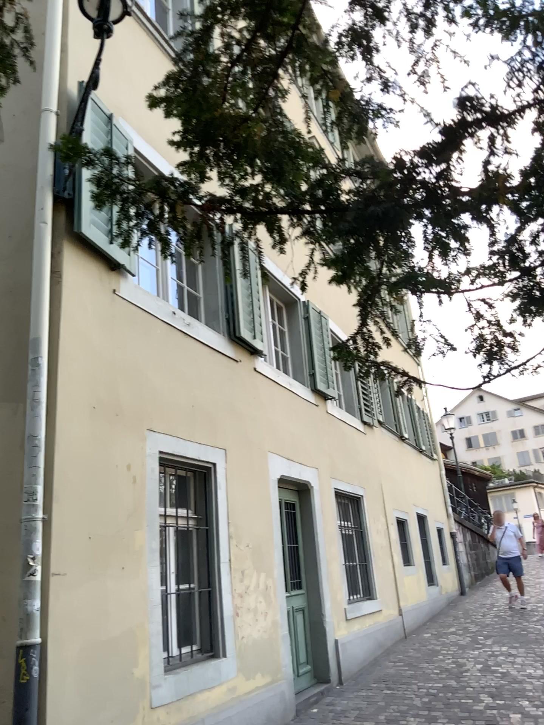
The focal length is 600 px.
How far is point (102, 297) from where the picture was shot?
4.09 m

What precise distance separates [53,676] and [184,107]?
278 centimetres

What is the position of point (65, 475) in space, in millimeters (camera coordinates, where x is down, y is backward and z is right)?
(647, -3387, -1167)

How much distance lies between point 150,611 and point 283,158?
3.05 meters

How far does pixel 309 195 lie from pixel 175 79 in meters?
0.53

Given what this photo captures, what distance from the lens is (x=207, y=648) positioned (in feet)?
14.9

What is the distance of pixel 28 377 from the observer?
3.49m

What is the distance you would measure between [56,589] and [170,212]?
2280 millimetres

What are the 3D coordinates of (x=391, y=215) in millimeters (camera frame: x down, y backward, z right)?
(-196, -812, 159)

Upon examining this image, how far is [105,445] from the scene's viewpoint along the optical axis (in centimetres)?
381

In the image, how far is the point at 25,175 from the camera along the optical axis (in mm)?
3836

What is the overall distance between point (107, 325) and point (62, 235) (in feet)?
2.19

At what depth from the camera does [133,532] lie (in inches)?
153

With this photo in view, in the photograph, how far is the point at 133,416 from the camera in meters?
4.15

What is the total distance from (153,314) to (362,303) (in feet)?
9.69

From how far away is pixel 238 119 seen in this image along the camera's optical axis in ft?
6.77

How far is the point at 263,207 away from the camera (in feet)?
5.96

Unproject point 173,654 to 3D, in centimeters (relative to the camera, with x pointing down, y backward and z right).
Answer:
(201, -412, -68)
